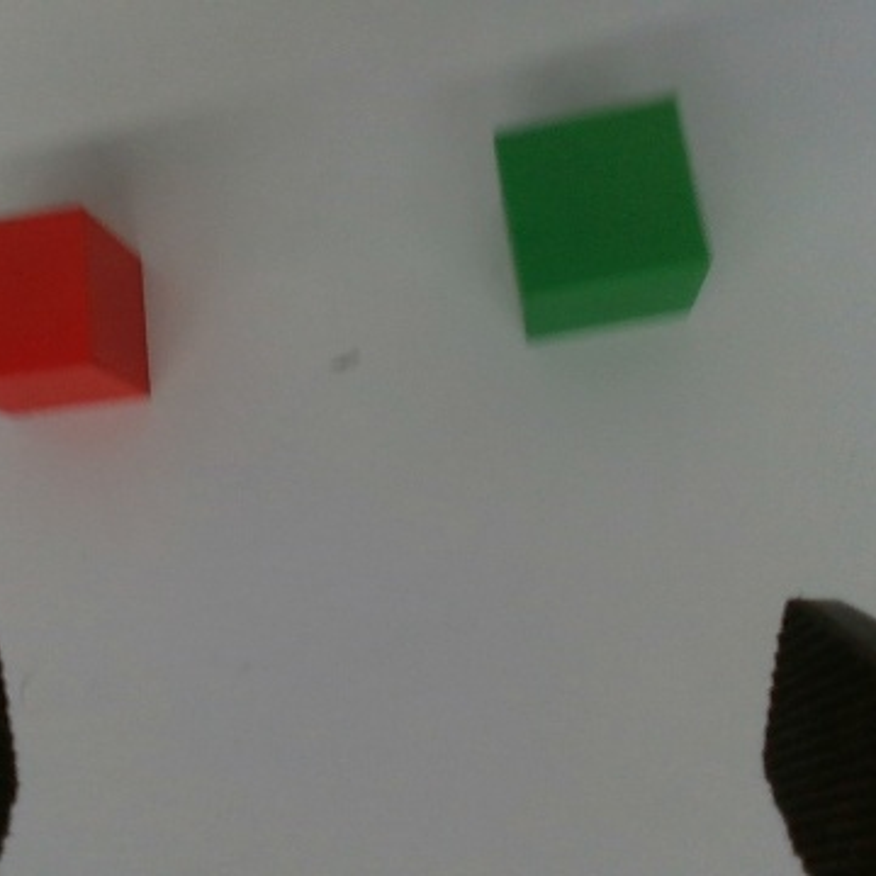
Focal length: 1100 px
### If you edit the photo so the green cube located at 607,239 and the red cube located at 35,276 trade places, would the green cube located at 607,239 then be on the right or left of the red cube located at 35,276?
left

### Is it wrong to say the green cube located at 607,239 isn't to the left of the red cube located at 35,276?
no

